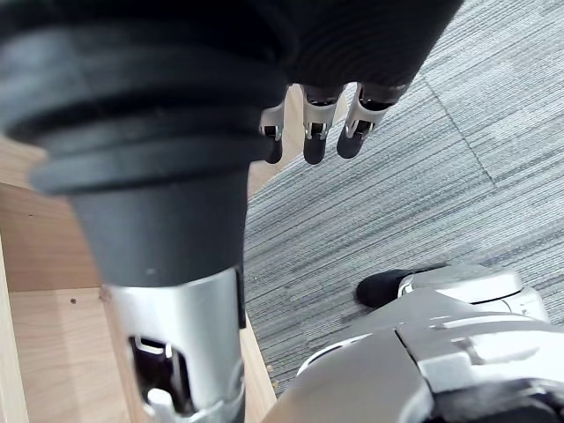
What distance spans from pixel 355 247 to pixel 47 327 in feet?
2.198

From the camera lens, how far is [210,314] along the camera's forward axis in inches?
2.63

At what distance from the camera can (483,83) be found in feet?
1.842

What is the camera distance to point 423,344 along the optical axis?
0.089 m

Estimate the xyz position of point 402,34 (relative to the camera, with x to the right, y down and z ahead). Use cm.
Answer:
(3.2, -4.7, 6.6)

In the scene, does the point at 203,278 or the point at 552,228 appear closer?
the point at 203,278

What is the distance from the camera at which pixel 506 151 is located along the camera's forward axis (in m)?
0.526

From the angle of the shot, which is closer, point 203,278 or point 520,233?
point 203,278

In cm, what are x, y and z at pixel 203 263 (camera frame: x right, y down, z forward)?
(-1.7, 1.0, 6.5)

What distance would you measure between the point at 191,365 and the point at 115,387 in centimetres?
66.5

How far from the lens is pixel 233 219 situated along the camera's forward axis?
2.66 inches

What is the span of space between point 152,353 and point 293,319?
0.598 meters

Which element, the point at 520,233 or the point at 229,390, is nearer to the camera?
the point at 229,390

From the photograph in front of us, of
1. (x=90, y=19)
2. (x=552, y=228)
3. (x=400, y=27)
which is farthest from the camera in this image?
(x=552, y=228)

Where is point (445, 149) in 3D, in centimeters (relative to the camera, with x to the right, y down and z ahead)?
(36.5, -15.7, 56.6)

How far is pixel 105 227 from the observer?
6.0 centimetres

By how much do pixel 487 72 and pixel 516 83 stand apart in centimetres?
6.0

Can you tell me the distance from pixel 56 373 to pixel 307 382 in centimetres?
65.4

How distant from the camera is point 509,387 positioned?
7.2cm

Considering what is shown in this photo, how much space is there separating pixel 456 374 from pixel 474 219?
56.9cm

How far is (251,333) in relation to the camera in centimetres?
65.4

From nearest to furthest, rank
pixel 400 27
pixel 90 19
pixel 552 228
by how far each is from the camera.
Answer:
pixel 90 19, pixel 400 27, pixel 552 228

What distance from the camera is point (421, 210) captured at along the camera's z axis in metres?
0.563
